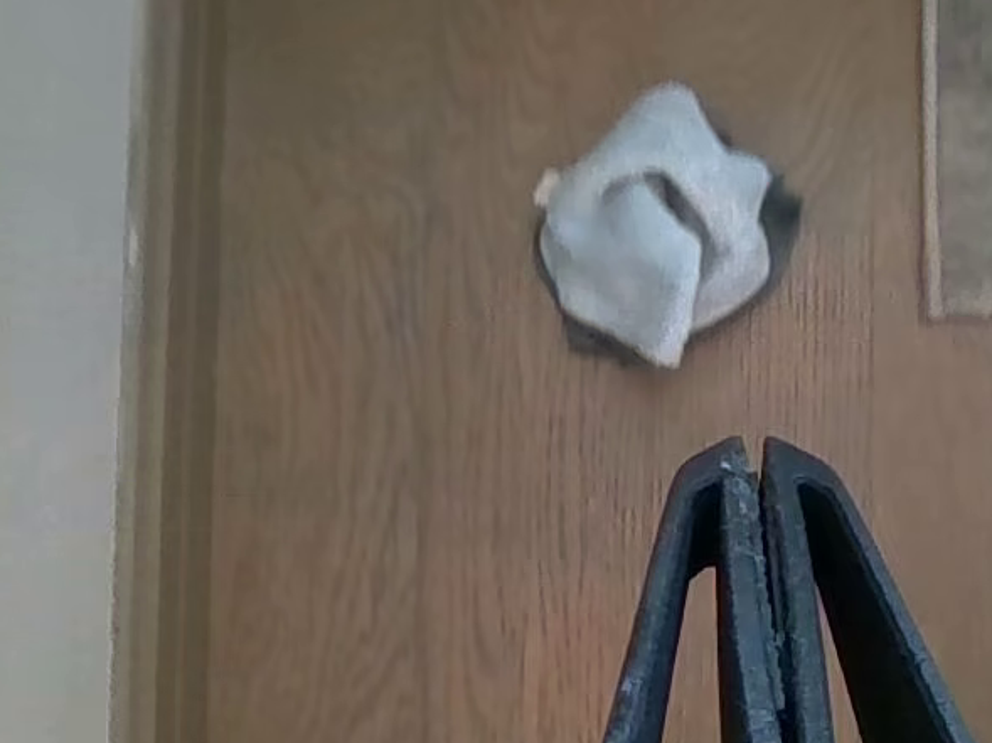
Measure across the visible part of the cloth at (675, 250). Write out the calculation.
Actual size ~ 11.1 cm
Opposite edges: (591, 153), (731, 314)
Size in the image = sqrt((731 - 591)**2 + (314 - 153)**2) = 213 px
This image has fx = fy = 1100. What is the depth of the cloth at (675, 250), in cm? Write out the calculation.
Distance from the camera = focal length * actual size / size in the image = 1100 * 11.1 / 213 = 57.3 cm
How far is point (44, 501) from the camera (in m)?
0.475
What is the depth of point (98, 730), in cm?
52.7
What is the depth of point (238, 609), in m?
0.611
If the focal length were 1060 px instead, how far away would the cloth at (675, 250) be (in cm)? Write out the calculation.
Distance from the camera = focal length * actual size / size in the image = 1060 * 11.1 / 213 = 55.2 cm
